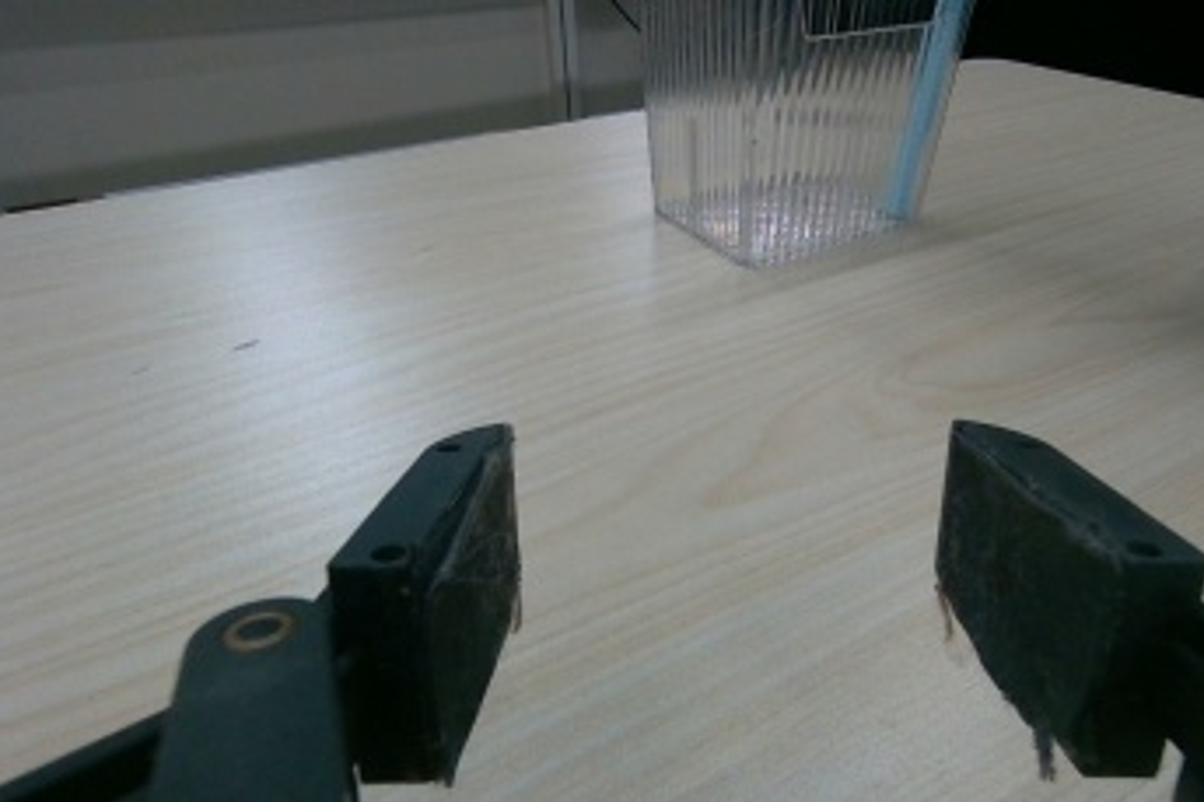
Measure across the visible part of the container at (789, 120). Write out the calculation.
Actual size ≈ 12.1 cm
Edge pixels: (649, 133), (939, 133)
Size in pixels = 939 − 649 = 290 px
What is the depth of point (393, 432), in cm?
21.8
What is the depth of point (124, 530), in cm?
18.5
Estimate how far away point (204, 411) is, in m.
0.226
